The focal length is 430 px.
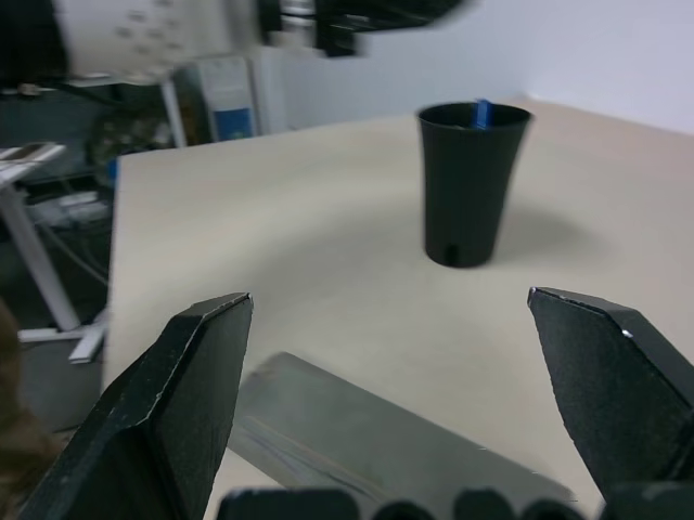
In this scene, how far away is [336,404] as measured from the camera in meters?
0.222

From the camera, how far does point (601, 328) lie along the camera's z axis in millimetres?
75

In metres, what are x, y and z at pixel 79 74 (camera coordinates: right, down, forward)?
(-0.134, -0.097, 0.218)

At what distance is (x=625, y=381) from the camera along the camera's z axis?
0.069m

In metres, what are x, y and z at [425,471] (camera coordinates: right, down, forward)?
(0.037, 0.092, 0.185)

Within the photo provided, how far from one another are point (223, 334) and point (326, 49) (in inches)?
8.12

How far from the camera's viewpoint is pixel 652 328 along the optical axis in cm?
7.1

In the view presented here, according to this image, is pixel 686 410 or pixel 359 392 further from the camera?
pixel 359 392

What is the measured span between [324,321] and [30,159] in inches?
44.96

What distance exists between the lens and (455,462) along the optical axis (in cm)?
18.9

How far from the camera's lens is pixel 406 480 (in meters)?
0.182

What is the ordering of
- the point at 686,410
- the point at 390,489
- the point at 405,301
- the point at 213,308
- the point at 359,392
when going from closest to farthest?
the point at 686,410
the point at 213,308
the point at 390,489
the point at 359,392
the point at 405,301

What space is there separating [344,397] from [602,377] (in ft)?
0.546

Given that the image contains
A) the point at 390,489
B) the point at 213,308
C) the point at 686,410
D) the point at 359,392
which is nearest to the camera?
the point at 686,410

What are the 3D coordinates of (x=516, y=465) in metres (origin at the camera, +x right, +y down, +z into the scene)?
(0.078, 0.091, 0.188)

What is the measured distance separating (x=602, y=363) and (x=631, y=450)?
14 mm

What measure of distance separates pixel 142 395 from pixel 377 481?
0.150 meters

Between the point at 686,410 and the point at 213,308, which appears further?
the point at 213,308

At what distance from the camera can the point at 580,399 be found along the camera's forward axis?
0.081 metres

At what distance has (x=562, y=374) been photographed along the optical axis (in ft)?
0.287

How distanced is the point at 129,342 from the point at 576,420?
0.877 ft

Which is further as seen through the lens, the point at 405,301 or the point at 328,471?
the point at 405,301

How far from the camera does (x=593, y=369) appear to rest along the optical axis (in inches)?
3.02
